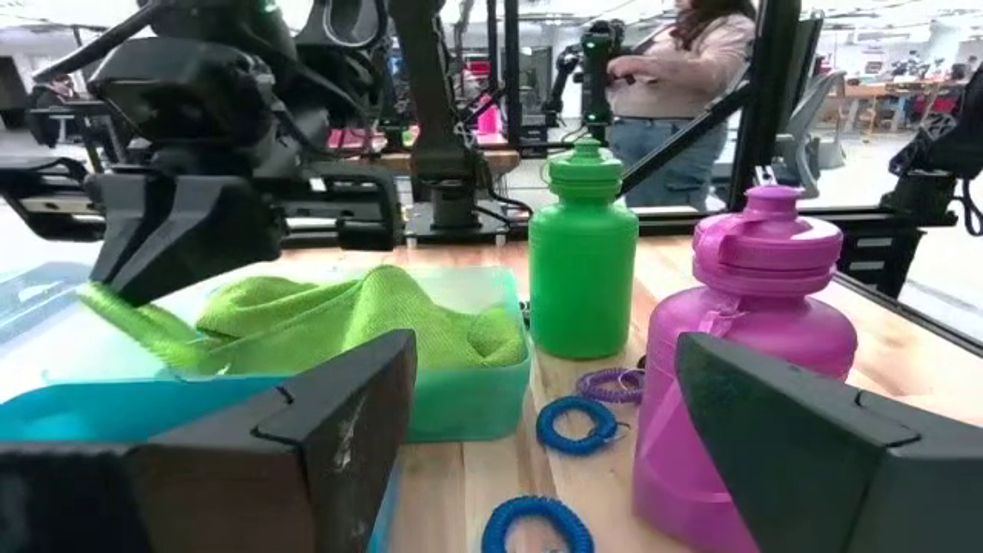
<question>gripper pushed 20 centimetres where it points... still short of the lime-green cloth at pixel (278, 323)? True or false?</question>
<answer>true</answer>
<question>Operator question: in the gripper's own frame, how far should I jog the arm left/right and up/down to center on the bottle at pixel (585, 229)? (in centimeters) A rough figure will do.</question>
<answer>6 centimetres to the right / 4 centimetres down</answer>
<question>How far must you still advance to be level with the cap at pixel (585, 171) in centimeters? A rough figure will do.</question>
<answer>29 centimetres</answer>
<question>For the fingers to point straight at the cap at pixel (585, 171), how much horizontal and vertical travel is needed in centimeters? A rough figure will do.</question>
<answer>6 centimetres to the right, then 1 centimetre up</answer>
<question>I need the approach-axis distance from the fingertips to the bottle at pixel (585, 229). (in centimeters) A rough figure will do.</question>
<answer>28 centimetres</answer>
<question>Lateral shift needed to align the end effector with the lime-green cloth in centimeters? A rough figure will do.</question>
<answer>18 centimetres to the left</answer>
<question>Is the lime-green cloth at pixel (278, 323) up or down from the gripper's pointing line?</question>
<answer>down</answer>
